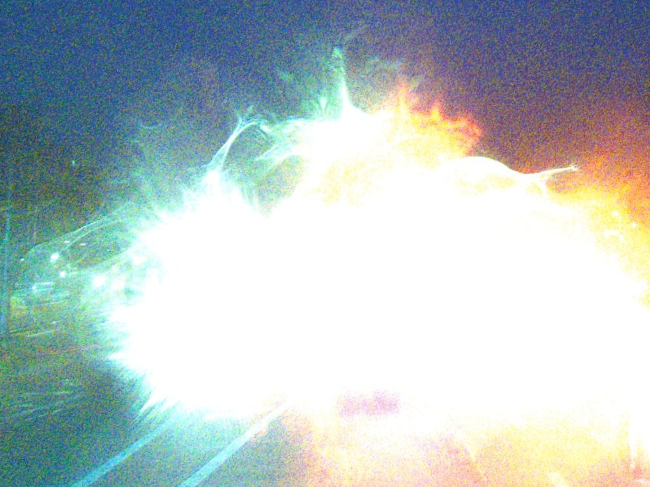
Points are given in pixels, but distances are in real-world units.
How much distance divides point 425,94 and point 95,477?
176 ft

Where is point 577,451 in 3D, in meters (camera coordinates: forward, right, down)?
(10.32, 2.36, 1.86)

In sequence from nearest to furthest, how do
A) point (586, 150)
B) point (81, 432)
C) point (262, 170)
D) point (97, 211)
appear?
point (81, 432) → point (262, 170) → point (97, 211) → point (586, 150)

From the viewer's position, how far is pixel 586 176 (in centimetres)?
6049

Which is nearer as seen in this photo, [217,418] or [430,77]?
[217,418]

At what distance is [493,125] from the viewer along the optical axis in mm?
61121

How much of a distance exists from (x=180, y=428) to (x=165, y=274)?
140 feet

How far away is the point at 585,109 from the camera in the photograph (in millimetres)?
60275

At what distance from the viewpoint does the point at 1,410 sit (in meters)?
13.4

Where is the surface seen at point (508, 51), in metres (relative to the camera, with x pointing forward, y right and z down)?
(60.51, 9.90, -9.89)

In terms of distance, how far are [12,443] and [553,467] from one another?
16.5 ft

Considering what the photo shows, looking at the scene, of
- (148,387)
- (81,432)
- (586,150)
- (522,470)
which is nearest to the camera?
(522,470)

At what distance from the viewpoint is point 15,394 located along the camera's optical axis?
51.5 ft

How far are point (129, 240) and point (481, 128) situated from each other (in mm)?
27350

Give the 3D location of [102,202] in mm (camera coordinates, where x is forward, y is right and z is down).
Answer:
(46119, -8813, -1534)

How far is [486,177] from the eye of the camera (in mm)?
61406

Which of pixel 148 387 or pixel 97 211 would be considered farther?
pixel 97 211

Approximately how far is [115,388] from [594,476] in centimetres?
910

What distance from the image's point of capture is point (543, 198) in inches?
2404

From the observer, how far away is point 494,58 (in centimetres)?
6076

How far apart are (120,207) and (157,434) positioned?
35264mm

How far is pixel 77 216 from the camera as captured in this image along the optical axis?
133ft

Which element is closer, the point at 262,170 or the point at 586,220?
the point at 262,170
